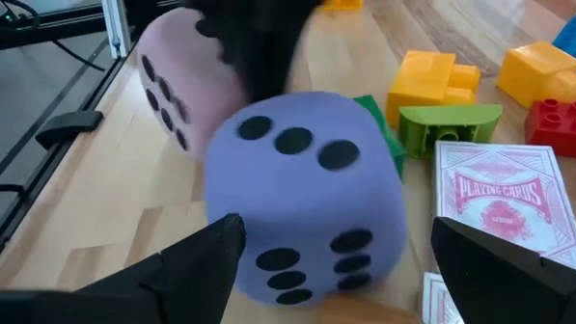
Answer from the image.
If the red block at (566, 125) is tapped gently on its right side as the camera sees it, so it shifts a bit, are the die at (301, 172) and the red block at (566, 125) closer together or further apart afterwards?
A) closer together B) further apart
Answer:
A
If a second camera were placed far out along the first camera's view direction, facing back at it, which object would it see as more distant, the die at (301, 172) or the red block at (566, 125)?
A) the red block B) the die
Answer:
B
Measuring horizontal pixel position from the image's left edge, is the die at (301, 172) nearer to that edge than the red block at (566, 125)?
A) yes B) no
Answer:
A
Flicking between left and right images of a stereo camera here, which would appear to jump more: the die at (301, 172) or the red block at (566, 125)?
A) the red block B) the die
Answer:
B
